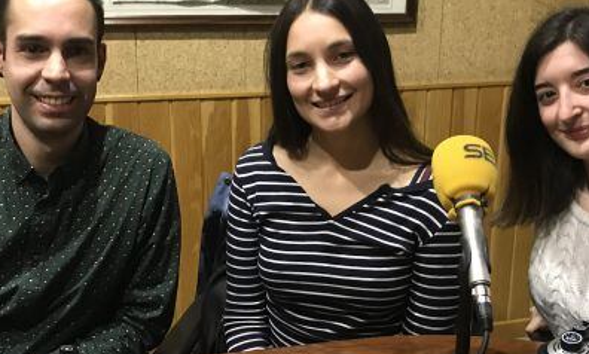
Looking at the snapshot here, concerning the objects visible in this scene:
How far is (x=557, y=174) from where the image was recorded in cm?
170

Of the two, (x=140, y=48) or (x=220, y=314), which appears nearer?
(x=220, y=314)

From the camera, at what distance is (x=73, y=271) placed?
1.67 meters

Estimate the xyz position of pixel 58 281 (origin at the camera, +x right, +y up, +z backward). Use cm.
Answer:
(-54, -24, -165)

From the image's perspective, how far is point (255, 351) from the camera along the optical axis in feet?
4.35

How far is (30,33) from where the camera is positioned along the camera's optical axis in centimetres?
154

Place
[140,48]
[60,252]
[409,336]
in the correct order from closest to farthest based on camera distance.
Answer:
1. [409,336]
2. [60,252]
3. [140,48]

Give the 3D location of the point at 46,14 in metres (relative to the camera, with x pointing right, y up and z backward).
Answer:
(-0.52, 0.34, -1.54)

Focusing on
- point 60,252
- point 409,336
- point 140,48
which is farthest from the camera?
point 140,48

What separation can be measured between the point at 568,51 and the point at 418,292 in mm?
621

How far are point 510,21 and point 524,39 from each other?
103 mm

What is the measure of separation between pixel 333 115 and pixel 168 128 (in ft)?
3.69

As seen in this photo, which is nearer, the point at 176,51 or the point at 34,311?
the point at 34,311

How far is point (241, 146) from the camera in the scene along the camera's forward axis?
2699mm

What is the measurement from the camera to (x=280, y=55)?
1.71 metres

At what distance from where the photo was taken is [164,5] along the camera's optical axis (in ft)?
8.19

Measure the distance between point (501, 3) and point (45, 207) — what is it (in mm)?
1969

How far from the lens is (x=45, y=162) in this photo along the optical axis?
1.65m

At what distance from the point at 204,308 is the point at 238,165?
375mm

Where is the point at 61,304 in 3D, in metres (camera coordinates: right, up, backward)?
(-0.54, -0.29, -1.67)

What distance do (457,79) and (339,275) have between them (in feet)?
4.79

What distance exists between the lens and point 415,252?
5.42 feet

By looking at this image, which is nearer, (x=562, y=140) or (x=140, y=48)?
(x=562, y=140)
